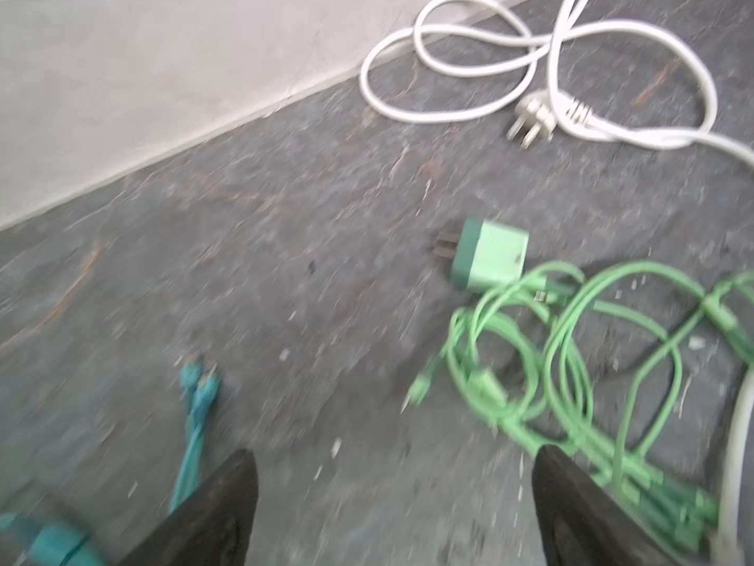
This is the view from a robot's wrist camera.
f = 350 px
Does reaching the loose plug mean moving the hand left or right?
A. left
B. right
B
